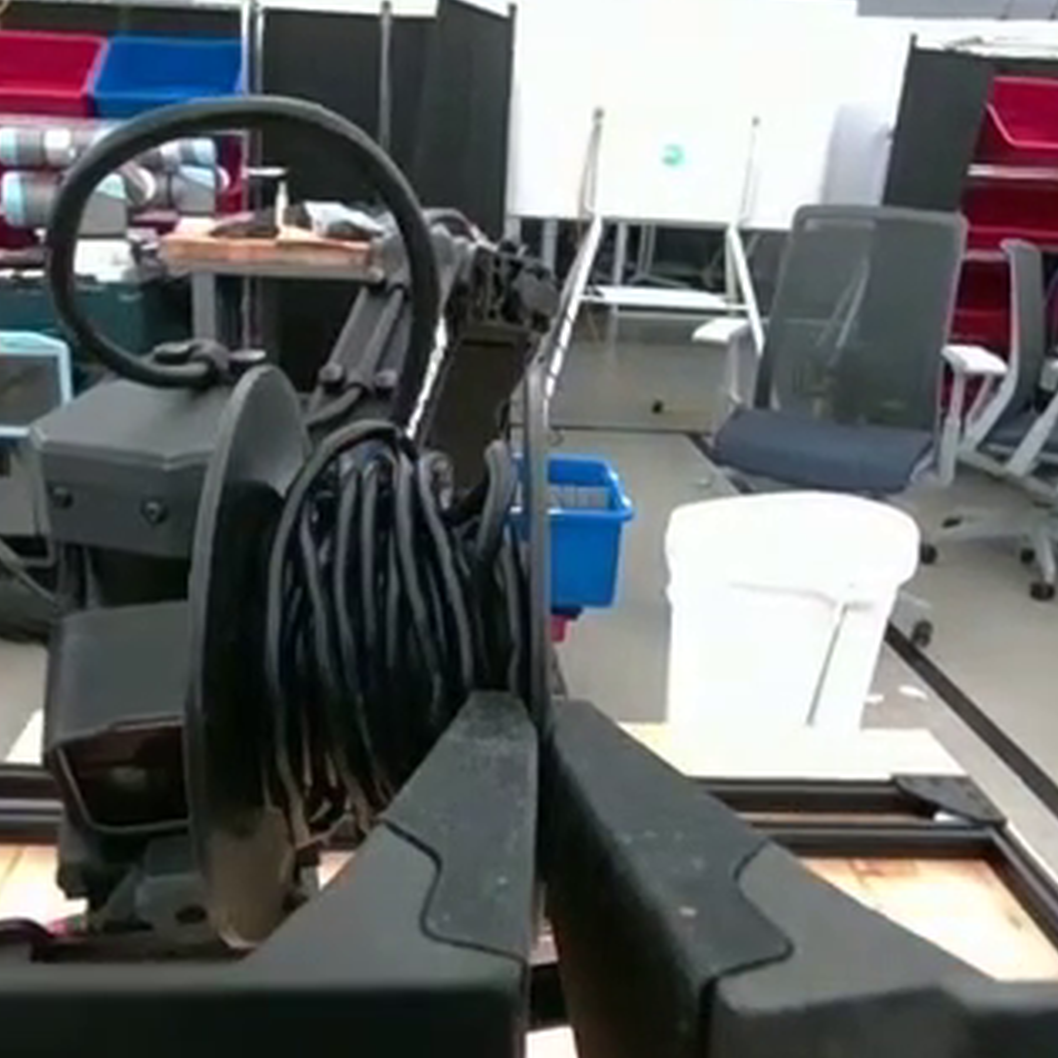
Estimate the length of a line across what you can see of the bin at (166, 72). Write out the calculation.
Real span ≈ 55.1 cm
Edge pixels: (95, 77), (240, 77)
Span in the image = 240 - 95 = 145 px
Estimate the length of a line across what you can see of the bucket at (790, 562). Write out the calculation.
Real span ≈ 36.8 cm
Edge pixels: (673, 621), (885, 621)
Span in the image = 885 - 673 = 212 px
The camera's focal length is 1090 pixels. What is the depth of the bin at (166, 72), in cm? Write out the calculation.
Distance from the camera = focal length · real span / span in the image = 1090 · 55.1 / 145 = 414.2 cm
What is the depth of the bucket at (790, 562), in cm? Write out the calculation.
Distance from the camera = focal length · real span / span in the image = 1090 · 36.8 / 212 = 189.2 cm
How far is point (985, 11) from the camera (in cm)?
515.9
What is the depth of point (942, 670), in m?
2.848
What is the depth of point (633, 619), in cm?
295.3
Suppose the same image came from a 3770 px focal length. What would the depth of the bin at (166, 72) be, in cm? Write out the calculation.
Distance from the camera = focal length · real span / span in the image = 3770 · 55.1 / 145 = 1432.6 cm
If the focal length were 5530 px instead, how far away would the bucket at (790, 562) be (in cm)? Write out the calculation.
Distance from the camera = focal length · real span / span in the image = 5530 · 36.8 / 212 = 959.9 cm
